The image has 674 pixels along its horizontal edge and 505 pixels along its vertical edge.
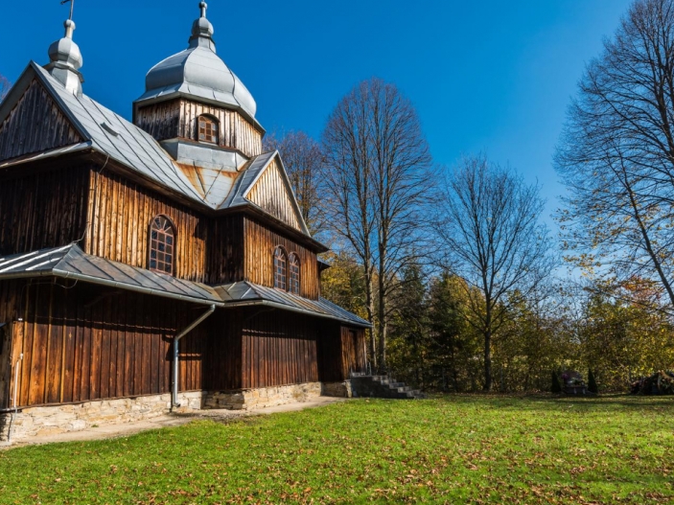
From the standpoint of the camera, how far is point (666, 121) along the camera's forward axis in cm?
1781

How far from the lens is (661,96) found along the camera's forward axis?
18.0 m

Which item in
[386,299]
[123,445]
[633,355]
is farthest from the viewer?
[386,299]

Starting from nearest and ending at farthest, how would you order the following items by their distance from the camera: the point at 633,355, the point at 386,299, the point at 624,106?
the point at 624,106, the point at 633,355, the point at 386,299

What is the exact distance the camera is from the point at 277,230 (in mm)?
18118

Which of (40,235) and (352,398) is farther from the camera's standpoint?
(352,398)

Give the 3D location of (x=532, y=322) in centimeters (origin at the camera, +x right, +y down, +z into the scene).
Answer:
(996, 357, 2561)

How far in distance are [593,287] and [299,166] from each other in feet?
55.4

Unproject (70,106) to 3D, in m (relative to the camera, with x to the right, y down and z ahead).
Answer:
(-7.09, -3.87, 13.09)

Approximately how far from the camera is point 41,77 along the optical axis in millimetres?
13468

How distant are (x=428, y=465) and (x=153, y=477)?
3641 mm

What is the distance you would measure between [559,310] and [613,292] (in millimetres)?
7636

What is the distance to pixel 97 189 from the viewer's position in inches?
469

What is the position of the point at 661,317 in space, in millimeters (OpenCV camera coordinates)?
(11597, 2337, 18051)

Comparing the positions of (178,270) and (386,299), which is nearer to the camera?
(178,270)

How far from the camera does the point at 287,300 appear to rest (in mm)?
16160

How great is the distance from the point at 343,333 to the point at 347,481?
46.3 feet

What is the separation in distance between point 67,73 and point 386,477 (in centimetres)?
1833

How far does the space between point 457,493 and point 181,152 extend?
52.1 feet

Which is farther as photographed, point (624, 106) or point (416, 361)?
point (416, 361)

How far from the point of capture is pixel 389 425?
10618 mm

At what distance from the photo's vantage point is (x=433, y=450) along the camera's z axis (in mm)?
7905

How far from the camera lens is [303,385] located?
57.9 feet
